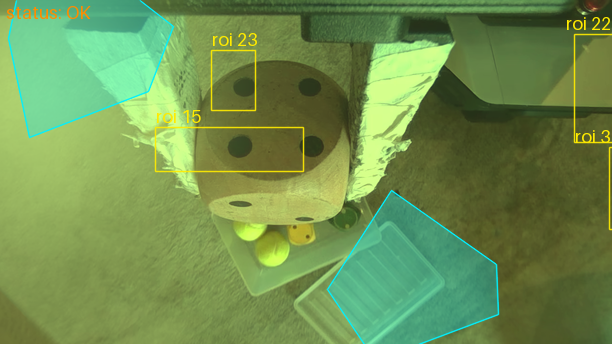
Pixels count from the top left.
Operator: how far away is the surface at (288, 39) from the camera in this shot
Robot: 597 millimeters
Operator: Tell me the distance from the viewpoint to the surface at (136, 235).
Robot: 641 millimeters
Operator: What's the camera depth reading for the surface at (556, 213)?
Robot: 638 millimeters
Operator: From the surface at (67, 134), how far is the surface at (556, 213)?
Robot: 1030 millimeters
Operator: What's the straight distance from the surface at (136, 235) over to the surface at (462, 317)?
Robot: 722 millimeters
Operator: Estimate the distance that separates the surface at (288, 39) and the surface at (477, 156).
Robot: 449 millimeters
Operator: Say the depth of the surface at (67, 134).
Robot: 620 millimeters
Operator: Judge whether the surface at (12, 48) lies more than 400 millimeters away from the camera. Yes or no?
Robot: yes
